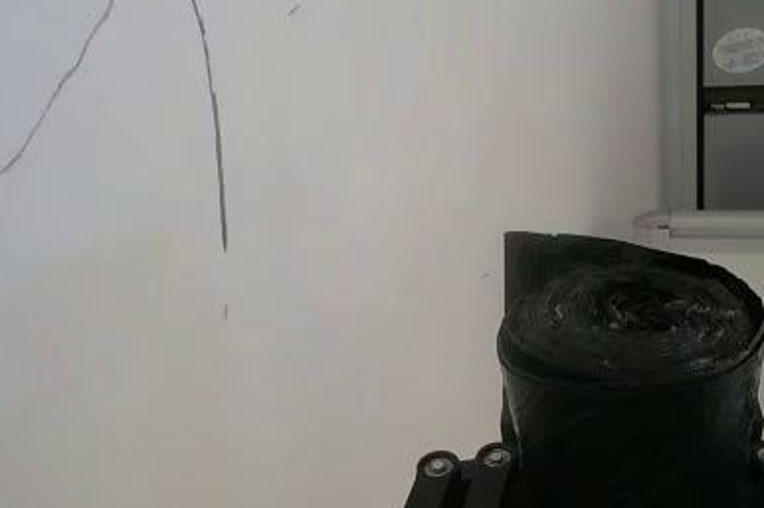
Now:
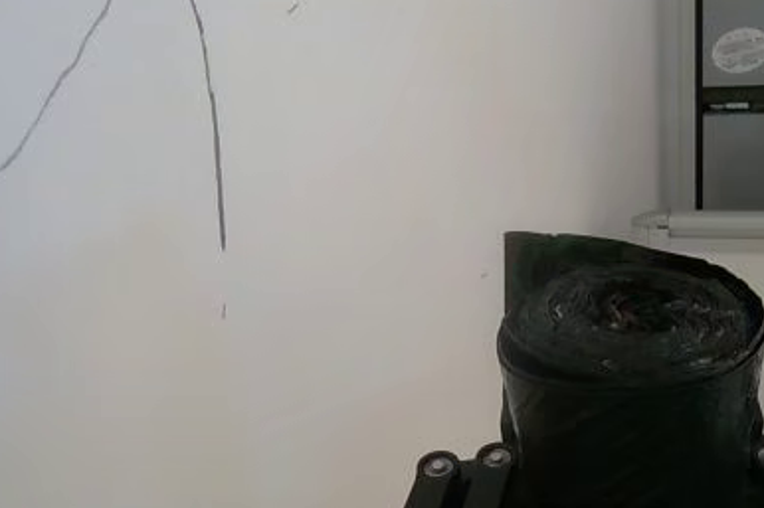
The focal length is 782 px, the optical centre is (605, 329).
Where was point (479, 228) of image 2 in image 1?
[480, 228]
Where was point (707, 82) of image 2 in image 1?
[708, 81]
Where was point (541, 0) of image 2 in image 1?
[542, 0]
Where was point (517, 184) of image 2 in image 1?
[518, 184]
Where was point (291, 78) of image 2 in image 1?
[292, 79]
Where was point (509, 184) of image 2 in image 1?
[510, 184]
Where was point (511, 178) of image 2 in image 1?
[512, 178]
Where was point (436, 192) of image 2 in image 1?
[437, 192]
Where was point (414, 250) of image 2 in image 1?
[415, 250]
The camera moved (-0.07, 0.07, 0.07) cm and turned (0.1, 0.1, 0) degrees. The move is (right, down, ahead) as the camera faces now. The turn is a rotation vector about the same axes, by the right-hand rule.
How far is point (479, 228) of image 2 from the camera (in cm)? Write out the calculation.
Same point in image 1: (480, 228)
Lens distortion: small
Corrected for the turn = (480, 228) rotated by (-0.1, -0.1, 0) degrees = (479, 229)
Parallax in y = 229 − 228 = 1 px, too small to triangulate
Estimated depth ≈ 52.1 cm
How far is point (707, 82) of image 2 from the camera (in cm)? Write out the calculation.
Same point in image 1: (708, 81)
Lens distortion: small
Corrected for the turn = (708, 81) rotated by (-0.1, -0.1, 0) degrees = (707, 83)
Parallax in y = 83 − 82 = 1 px, too small to triangulate
Estimated depth ≈ 104.7 cm
